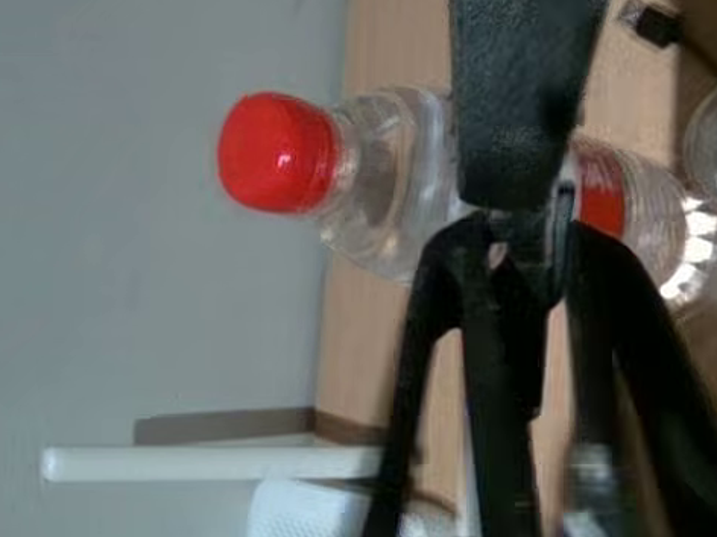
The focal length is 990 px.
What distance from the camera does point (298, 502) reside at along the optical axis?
52.4 centimetres

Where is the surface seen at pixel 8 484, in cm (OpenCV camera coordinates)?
(-15.0, 9.3, 43.2)

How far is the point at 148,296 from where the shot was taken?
484 mm

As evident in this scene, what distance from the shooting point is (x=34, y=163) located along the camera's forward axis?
17.45 inches

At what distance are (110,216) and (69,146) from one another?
0.04m

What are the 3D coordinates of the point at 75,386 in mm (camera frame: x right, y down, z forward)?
(-128, 54, 455)

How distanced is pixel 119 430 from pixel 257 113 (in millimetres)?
238

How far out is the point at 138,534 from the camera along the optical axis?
0.48 m

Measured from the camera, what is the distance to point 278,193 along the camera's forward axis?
285 mm

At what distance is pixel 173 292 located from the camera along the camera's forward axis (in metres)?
0.50

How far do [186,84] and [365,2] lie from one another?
14.1 cm

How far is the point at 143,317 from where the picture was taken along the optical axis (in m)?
0.48

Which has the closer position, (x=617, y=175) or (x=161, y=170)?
(x=617, y=175)

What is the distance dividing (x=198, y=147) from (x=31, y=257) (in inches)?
4.13

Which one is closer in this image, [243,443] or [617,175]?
[617,175]

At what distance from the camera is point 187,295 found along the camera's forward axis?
19.69 inches

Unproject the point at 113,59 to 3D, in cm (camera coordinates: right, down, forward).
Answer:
(-11.4, -9.7, 47.1)

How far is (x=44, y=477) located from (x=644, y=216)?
28.0 cm

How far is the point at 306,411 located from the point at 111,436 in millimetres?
122

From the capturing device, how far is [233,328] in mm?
520
